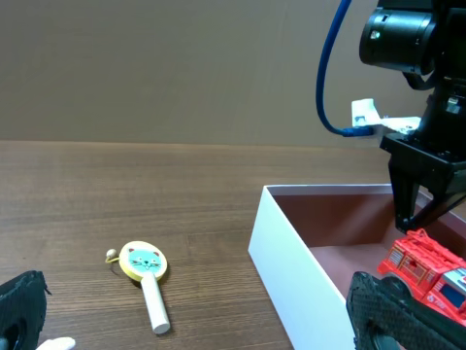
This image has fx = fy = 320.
the cat-faced rattle along-axis offset from the gripper tips: 17.5 cm
fingertip distance (the red plastic toy truck): 29.1 cm
the cat-faced rattle L-R distance from jaws: left: 5.8 cm
